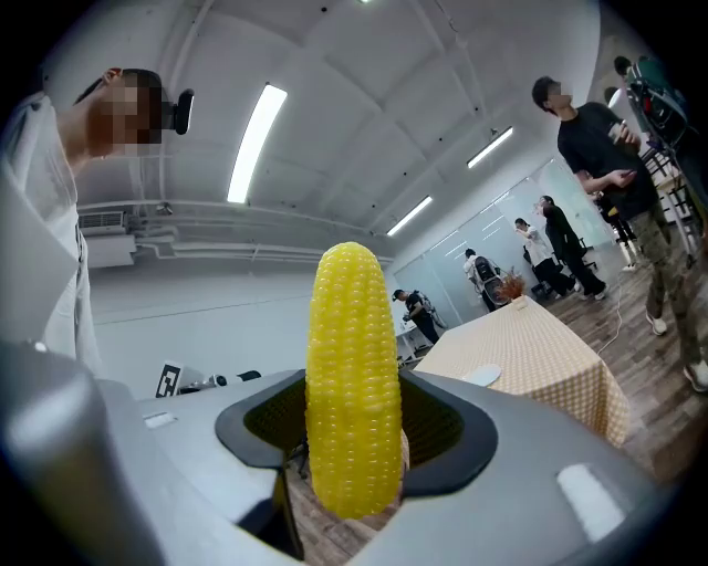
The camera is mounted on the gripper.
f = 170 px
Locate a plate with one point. x=483, y=375
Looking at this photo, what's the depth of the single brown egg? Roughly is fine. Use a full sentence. I don't see a single brown egg.
